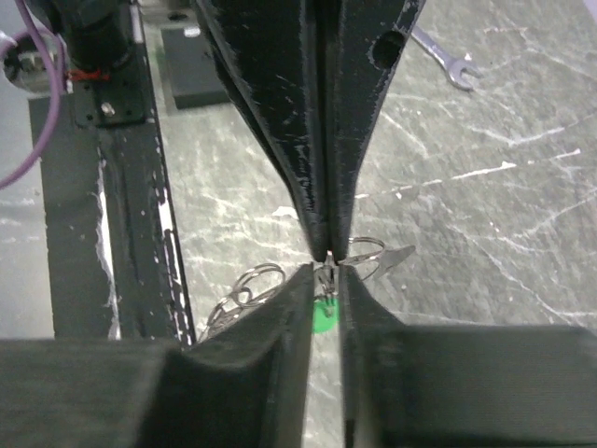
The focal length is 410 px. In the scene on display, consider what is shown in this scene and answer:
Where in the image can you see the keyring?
(253, 280)

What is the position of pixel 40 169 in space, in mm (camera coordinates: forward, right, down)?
(451, -267, -57)

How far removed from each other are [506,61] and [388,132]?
0.238m

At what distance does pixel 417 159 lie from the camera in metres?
0.499

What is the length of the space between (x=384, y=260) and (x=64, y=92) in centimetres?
40.8

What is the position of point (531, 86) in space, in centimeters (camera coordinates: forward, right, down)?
(55.9, 34.3, -20.3)

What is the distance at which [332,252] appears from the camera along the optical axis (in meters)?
0.141

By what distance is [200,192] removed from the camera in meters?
0.461

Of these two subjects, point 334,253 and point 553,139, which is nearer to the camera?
point 334,253

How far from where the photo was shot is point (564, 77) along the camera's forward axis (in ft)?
1.873

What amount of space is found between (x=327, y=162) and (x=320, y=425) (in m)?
0.349

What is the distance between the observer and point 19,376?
35 millimetres

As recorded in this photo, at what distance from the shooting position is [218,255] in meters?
0.439

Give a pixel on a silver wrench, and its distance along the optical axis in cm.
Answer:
[443, 58], 55.6 cm

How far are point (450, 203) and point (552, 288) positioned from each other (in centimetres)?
16.0

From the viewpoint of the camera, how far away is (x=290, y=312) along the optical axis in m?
0.098

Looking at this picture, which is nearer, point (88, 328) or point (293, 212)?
point (88, 328)

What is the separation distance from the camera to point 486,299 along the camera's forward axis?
44.4 centimetres

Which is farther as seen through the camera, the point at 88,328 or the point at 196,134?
the point at 196,134
